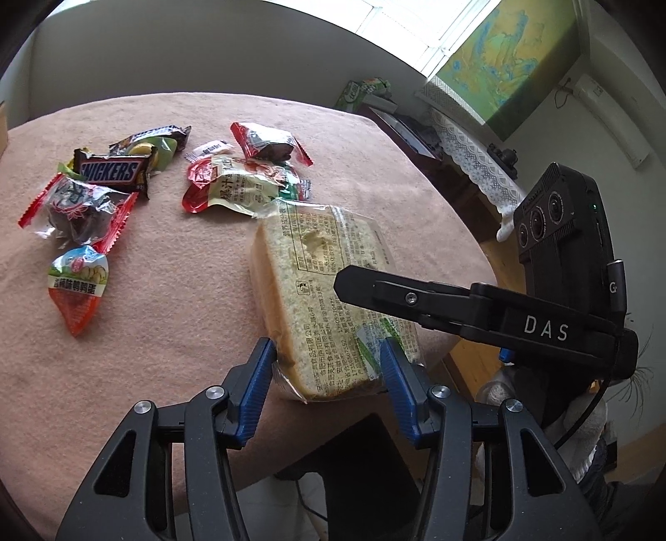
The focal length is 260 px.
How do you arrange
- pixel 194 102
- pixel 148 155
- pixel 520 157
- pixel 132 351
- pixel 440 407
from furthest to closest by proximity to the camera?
1. pixel 520 157
2. pixel 194 102
3. pixel 148 155
4. pixel 132 351
5. pixel 440 407

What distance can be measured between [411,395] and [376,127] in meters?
0.497

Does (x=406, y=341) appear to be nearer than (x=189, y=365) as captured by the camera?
No

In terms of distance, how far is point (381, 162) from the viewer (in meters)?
0.354

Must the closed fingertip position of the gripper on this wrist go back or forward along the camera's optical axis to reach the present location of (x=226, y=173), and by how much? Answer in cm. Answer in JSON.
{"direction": "forward", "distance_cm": 4.2}

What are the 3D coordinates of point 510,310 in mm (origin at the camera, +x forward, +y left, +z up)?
(66, -58, -11)

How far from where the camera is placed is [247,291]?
14.9cm

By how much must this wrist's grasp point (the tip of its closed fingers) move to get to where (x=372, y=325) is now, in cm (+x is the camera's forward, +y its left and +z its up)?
(0.1, -2.3, 0.9)

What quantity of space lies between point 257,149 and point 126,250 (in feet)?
0.437

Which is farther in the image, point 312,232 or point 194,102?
point 194,102

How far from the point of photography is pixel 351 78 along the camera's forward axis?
2.482ft

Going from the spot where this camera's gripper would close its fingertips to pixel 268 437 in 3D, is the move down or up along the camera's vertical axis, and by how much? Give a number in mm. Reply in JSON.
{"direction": "down", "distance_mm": 46}

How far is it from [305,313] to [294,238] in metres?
0.039

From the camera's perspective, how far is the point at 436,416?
0.068 metres

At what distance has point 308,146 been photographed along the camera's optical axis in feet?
0.928

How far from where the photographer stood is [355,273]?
0.110 m

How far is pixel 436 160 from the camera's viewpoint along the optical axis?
2.543 ft

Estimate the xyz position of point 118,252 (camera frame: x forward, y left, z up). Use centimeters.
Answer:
(11.7, 12.8, 1.5)

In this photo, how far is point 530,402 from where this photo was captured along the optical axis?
8.8cm

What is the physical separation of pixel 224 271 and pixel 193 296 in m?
0.026

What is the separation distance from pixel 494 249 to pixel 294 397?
1310 mm

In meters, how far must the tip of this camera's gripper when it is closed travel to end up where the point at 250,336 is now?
0.043

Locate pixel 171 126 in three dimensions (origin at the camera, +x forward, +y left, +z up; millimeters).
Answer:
(172, 144, 137)

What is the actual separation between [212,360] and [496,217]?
1.432 m

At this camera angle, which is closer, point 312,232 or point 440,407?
point 440,407

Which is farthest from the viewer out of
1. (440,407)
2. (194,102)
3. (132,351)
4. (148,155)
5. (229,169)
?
(194,102)

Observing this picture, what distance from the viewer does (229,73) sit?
547 millimetres
